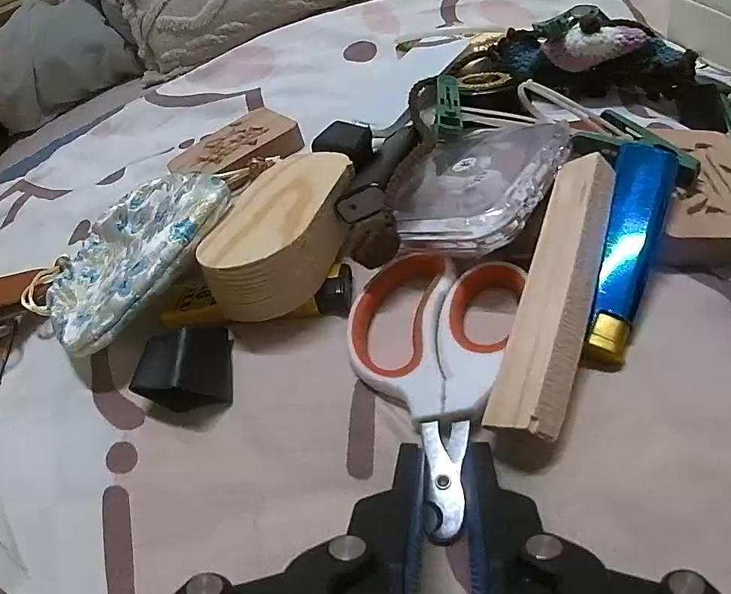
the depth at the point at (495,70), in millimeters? 226 mm
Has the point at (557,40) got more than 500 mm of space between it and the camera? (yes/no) no
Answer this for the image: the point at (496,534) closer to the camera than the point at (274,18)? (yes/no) yes
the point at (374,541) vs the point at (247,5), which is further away the point at (247,5)
